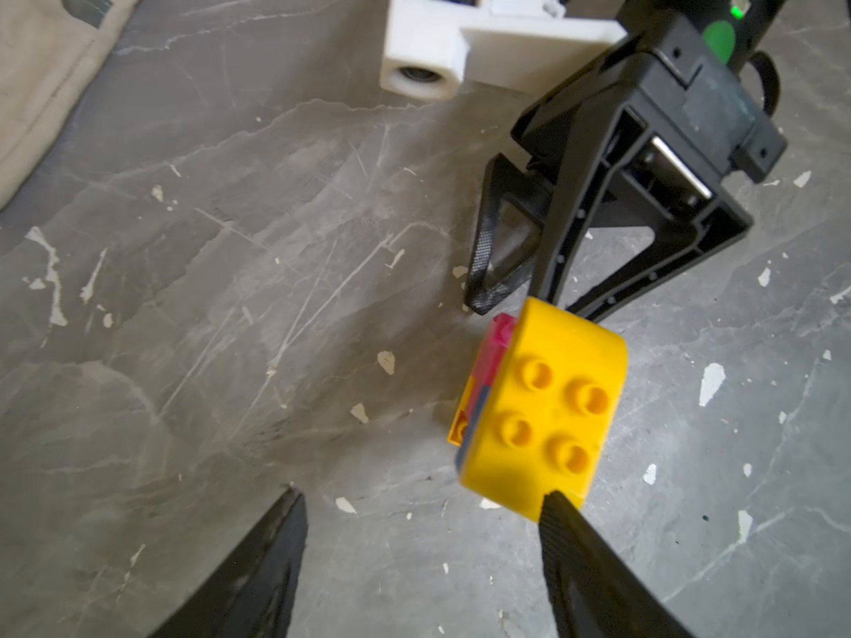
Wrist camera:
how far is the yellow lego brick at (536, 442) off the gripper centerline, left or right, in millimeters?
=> Right: 35 mm
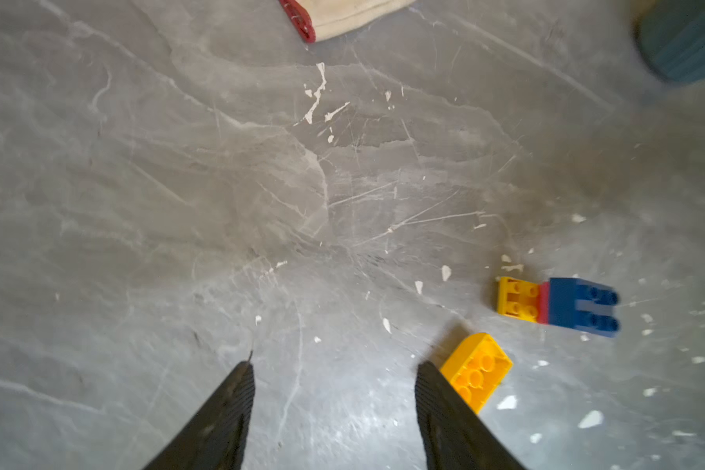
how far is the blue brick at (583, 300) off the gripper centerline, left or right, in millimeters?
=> Right: 176 mm
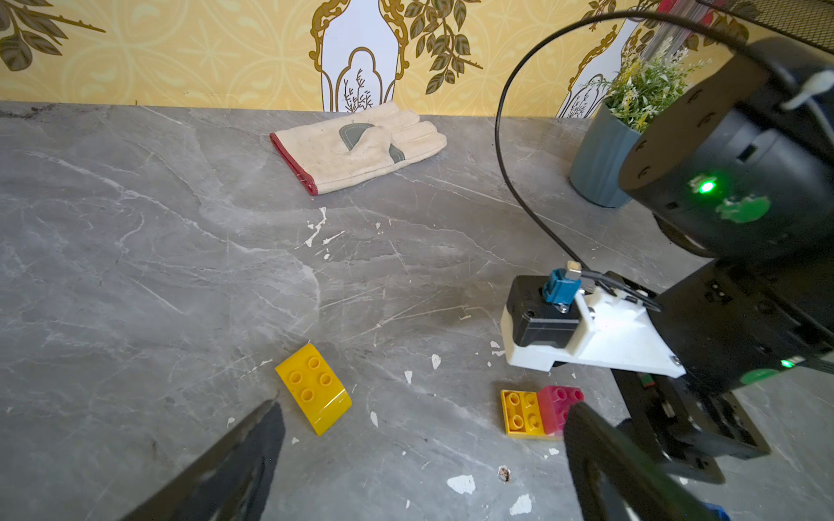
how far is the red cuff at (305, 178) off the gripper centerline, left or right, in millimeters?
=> Left: 145 mm
